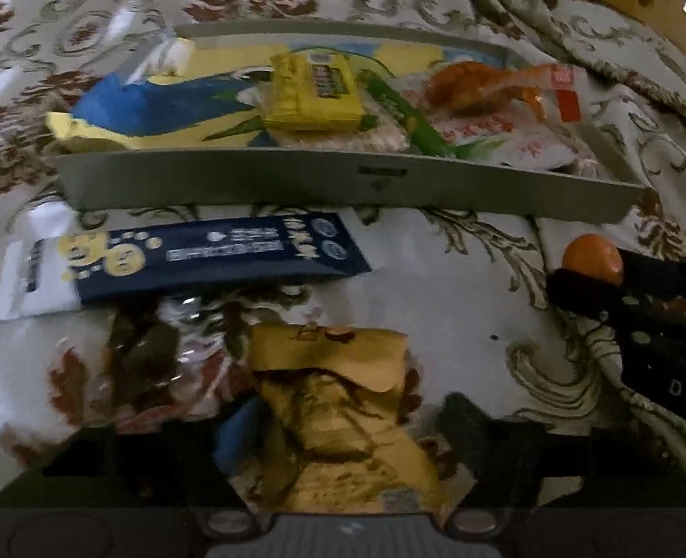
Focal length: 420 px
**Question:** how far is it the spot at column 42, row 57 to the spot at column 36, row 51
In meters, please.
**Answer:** 0.018m

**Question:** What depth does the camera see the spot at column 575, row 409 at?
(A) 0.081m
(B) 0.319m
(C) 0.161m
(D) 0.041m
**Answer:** (C) 0.161m

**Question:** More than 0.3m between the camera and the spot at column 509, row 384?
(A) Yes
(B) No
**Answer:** (B) No

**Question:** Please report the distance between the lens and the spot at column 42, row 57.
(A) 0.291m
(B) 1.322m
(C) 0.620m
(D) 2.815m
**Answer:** (A) 0.291m

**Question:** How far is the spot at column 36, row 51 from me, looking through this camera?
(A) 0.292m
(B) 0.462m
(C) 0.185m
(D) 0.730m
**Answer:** (A) 0.292m

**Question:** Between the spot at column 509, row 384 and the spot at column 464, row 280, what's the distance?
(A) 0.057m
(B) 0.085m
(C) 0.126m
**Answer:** (A) 0.057m

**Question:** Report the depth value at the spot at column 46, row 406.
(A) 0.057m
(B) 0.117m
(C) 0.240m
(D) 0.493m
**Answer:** (B) 0.117m

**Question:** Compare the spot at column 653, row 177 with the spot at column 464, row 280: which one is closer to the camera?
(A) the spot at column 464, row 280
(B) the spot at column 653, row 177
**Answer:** (A) the spot at column 464, row 280

